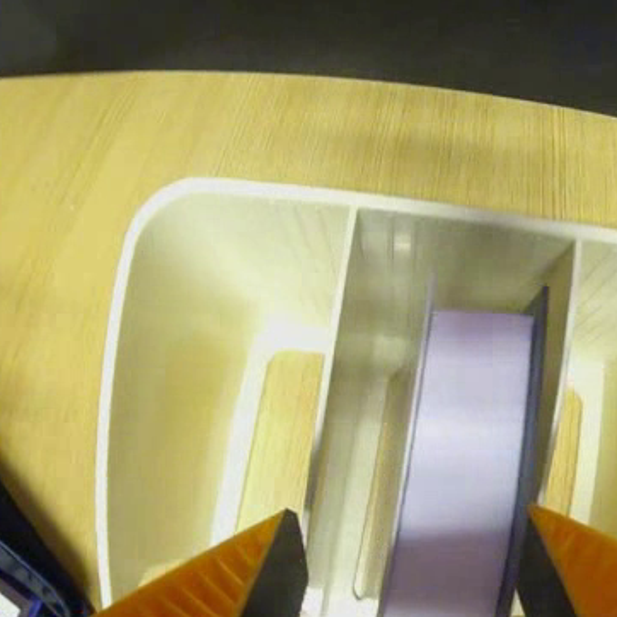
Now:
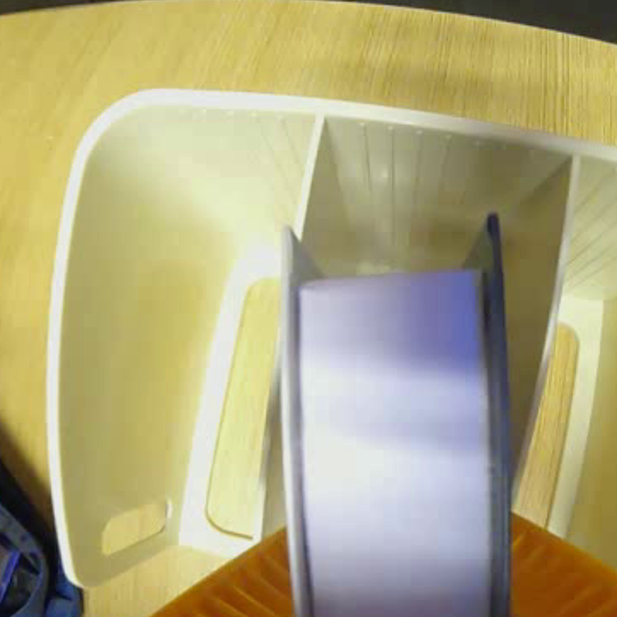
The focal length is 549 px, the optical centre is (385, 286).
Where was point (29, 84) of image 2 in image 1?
[49, 151]
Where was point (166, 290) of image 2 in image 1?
[197, 360]
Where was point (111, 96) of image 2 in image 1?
[146, 175]
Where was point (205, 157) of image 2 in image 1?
[240, 239]
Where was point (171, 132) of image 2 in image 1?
[211, 216]
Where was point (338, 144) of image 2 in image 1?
[368, 231]
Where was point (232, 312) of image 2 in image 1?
[254, 380]
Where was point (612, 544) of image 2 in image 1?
out of view
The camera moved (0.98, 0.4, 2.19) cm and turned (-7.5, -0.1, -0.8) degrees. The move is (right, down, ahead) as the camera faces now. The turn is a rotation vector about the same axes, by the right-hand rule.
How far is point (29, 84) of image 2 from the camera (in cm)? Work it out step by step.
In image 1: (49, 151)
Lens distortion: too large to triangulate
Depth ≈ 39.4 cm
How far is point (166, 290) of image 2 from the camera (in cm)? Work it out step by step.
In image 1: (197, 360)
Lens distortion: too large to triangulate
Depth ≈ 25.6 cm
